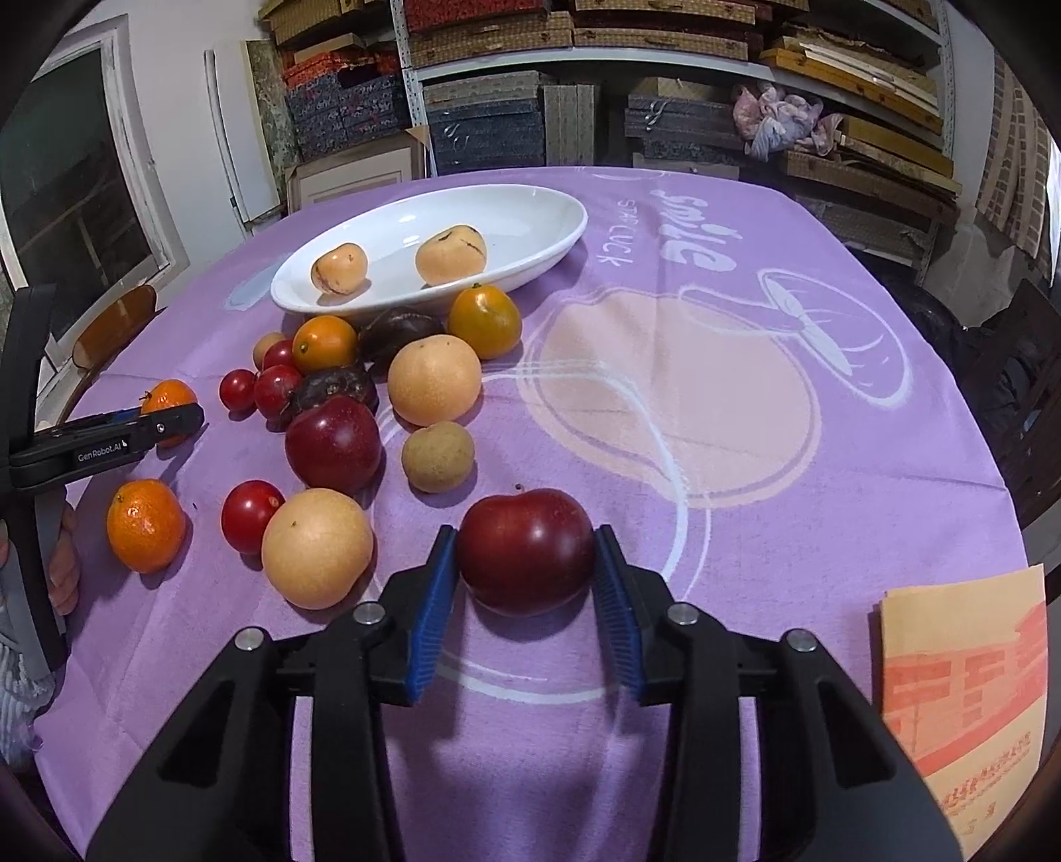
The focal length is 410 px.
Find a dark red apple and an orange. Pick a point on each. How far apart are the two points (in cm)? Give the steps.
Dark red apple: pixel (524, 549), depth ~ 10.4 cm
Orange: pixel (484, 318), depth ~ 19.3 cm
Difference across the image ~ 8.9 cm
Depth difference = 19.3 - 10.4 = 8.9 cm
Total distance = sqrt(difference across the image**2 + depth difference**2) = sqrt(8.9**2 + 8.9**2) = 12.6 cm
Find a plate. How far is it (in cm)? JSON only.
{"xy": [528, 225], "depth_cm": 32.6}
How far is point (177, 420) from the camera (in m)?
0.183
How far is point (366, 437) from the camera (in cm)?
15.0
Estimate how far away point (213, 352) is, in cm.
27.7
